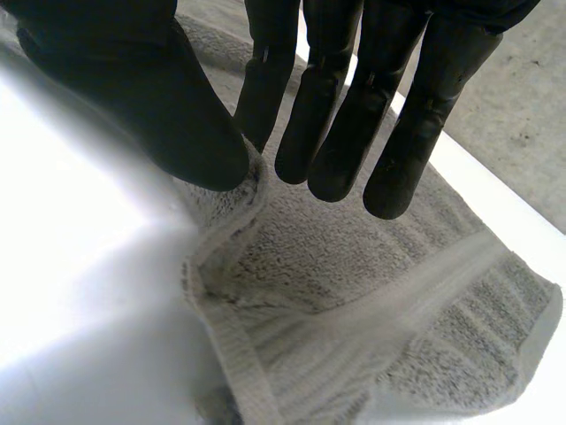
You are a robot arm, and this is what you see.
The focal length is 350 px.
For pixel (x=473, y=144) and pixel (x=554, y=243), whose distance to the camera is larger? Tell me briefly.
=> I think pixel (x=473, y=144).
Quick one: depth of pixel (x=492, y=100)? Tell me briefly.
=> Somewhere near 24 in.
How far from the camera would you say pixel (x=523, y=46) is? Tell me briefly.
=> Estimated at 22 in.
